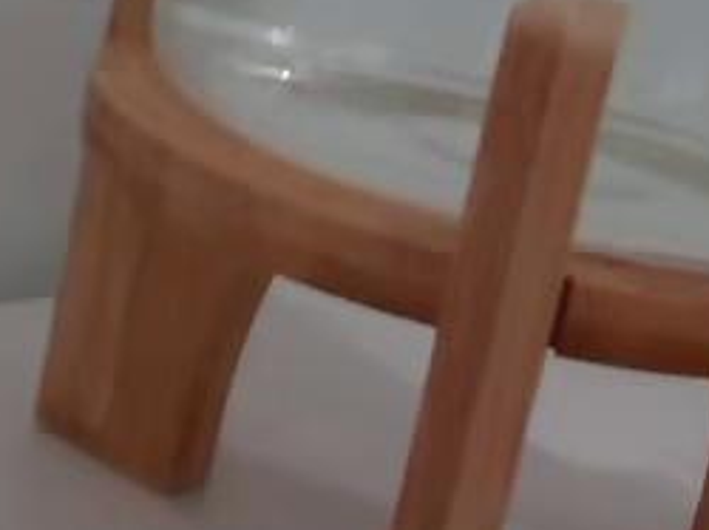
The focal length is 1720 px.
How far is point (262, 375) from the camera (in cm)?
44.0
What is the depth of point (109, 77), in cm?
28.7
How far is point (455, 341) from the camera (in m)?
0.224
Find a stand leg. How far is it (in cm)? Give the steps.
Pixel: (154, 299)
Endpoints: (57, 297), (238, 355)
Span in the image = sqrt((238 - 57)^2 + (355 - 297)^2) = 190 px
Actual span ≈ 4.3 cm
Distance = focal length * actual span / span in the image = 1720 * 4.3 / 190 = 38.9 cm
